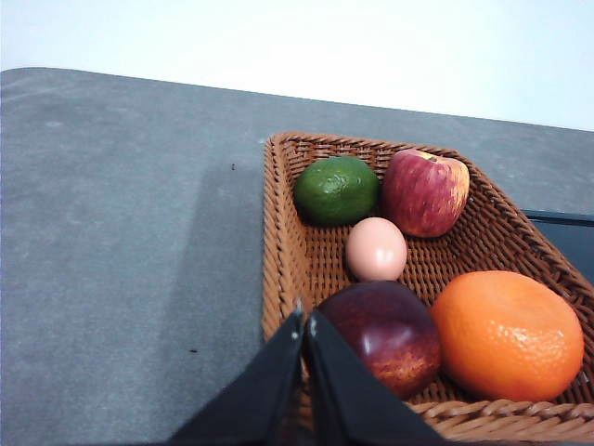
Could you tell me the width of the red apple?
Answer: 68 mm.
I'm trying to tell which is farther from the camera, the orange or the basket.
Answer: The basket.
How far away does the egg sit from the point where this was shot?
Answer: 286 mm.
How far is the dark plum from where the picture was taken?
Answer: 194 mm.
